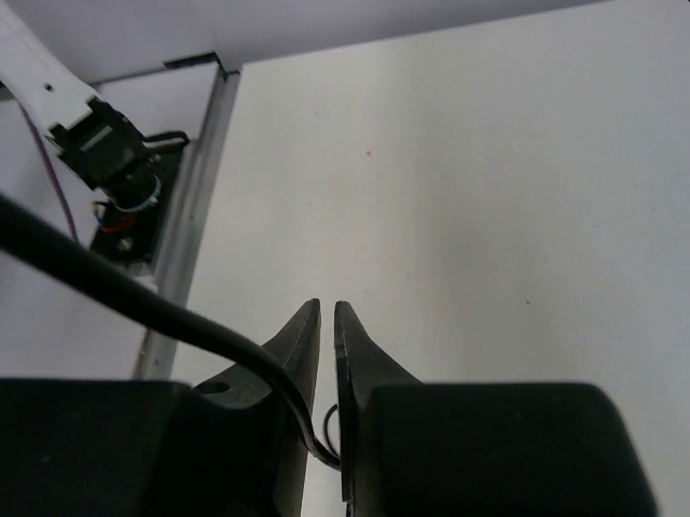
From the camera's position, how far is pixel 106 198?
593 millimetres

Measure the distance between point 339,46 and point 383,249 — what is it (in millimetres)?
433

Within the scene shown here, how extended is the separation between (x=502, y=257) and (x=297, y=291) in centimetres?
21.5

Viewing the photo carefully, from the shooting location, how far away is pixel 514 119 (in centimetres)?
52.3

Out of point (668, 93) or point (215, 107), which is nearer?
point (668, 93)

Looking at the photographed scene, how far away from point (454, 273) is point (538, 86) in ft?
0.996

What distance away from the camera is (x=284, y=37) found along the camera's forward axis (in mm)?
697

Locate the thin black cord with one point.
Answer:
(253, 361)

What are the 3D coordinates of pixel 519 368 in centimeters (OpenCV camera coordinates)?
(15.1, 9.1, 36.6)

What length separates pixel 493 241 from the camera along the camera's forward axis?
1.435 ft

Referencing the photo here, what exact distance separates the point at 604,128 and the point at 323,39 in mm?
453

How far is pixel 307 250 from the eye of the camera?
47.7cm

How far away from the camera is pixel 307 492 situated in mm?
346

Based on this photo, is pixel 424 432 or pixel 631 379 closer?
pixel 424 432

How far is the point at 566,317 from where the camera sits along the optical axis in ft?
1.251

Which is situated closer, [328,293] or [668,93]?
[328,293]

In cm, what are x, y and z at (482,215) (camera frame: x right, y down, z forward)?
(14.8, -5.3, 45.7)

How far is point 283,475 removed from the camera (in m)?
0.076
